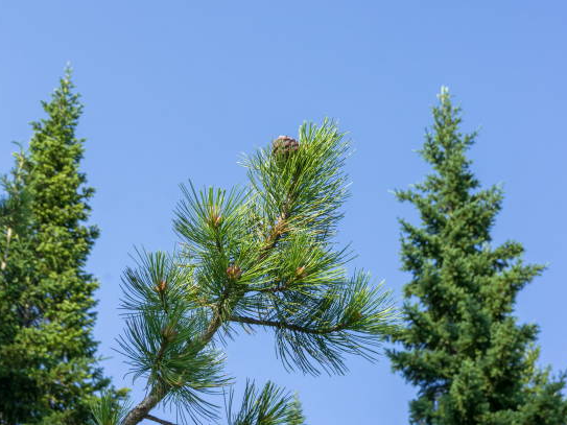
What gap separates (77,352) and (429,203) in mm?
10158

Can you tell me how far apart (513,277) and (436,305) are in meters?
2.02

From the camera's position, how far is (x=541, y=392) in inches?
504

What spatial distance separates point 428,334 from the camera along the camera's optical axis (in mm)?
14856

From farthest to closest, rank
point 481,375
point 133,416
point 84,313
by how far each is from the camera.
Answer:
point 84,313 → point 481,375 → point 133,416

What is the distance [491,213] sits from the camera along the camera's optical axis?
1813 cm

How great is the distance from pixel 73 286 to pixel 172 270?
44.0ft

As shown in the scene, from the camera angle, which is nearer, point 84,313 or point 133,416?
point 133,416

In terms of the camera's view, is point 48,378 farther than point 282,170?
Yes

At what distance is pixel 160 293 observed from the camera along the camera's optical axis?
12.3ft

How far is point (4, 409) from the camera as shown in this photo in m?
14.5

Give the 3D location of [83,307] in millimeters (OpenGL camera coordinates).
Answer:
(-5000, -2371, -16136)

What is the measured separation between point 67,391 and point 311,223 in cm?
1248

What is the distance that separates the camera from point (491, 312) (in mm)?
15502

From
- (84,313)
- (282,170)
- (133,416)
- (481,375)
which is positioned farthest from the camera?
(84,313)

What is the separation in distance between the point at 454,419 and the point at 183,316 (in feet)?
36.0

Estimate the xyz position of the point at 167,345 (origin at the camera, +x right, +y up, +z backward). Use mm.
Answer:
(-618, -707, -3439)

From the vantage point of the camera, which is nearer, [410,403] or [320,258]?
[320,258]

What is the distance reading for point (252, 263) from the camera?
3.73 m

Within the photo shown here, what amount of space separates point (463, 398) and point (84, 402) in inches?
326

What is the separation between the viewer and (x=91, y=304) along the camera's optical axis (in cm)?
1634

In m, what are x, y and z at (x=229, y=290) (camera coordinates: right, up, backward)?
(-0.31, -0.45, -3.72)

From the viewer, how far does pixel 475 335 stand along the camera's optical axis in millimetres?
13980
